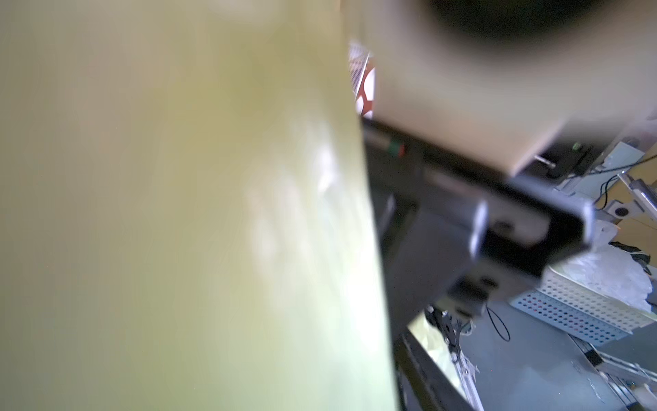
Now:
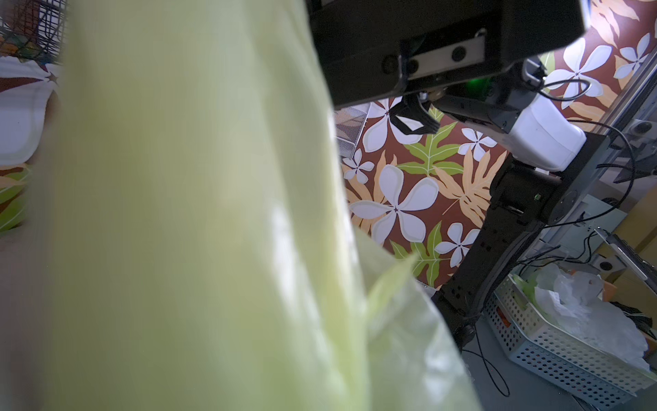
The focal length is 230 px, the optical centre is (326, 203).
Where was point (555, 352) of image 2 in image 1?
[557, 297]
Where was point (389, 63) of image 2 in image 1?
moved
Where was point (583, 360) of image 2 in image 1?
[584, 303]
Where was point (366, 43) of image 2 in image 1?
moved
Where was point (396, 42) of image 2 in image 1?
moved
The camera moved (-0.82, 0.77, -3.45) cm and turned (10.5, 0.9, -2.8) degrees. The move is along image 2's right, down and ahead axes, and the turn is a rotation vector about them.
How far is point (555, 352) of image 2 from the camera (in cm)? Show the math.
Same point in image 1: (557, 297)
Lens distortion: small, but non-square pixels can throw off triangulation
Estimated depth ≈ 58.8 cm
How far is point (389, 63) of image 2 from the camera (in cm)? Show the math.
Same point in image 1: it moved, so can't triangulate
Estimated depth ≈ 10.2 cm
